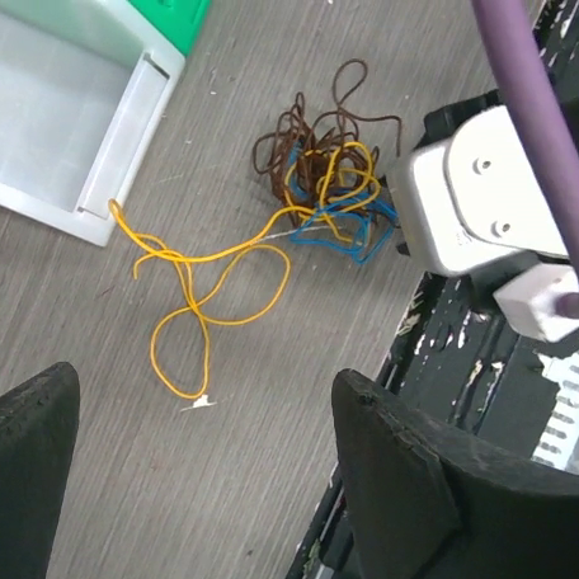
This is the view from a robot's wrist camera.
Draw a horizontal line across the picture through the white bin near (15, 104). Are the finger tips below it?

yes

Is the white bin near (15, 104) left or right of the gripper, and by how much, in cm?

12.0 cm left

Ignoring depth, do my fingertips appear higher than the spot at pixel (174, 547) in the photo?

yes

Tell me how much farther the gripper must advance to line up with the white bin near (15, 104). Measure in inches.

9.3 in

